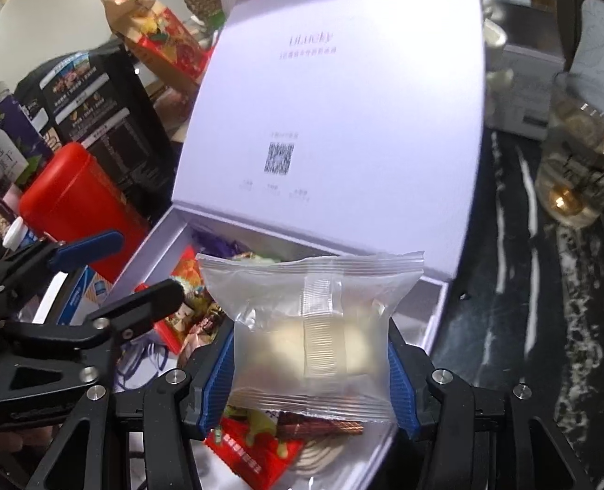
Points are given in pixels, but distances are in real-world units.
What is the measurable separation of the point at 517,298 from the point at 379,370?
13.4 centimetres

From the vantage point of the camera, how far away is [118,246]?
0.572 ft

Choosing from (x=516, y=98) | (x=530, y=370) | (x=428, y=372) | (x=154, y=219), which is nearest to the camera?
(x=428, y=372)

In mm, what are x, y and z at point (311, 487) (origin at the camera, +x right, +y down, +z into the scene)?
(4, 141, 122)

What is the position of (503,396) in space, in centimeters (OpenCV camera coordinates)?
(6.0, 4.6, 6.1)

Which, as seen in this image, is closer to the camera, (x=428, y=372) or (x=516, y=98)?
(x=428, y=372)

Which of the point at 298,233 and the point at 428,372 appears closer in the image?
the point at 428,372

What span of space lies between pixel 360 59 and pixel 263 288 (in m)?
0.137

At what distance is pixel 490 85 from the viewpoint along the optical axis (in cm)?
16.5

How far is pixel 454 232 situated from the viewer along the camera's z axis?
11.7 cm

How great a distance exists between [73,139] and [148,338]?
23.9 cm

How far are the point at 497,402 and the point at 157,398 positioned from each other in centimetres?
9.7

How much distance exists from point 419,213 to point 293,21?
16.7 cm

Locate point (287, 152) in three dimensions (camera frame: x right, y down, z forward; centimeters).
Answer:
(-0.9, -5.5, 16.4)

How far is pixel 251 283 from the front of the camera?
0.106 m

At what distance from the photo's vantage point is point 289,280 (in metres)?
0.103

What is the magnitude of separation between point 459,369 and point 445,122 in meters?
0.139

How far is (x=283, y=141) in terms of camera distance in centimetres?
16.6

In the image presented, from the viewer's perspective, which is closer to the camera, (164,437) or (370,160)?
(164,437)

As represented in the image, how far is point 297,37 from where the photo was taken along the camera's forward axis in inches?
6.36

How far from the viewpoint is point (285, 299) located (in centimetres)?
10.1

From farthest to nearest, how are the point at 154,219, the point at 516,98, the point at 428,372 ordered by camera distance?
the point at 154,219 → the point at 516,98 → the point at 428,372

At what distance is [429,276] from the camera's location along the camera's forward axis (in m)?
0.123
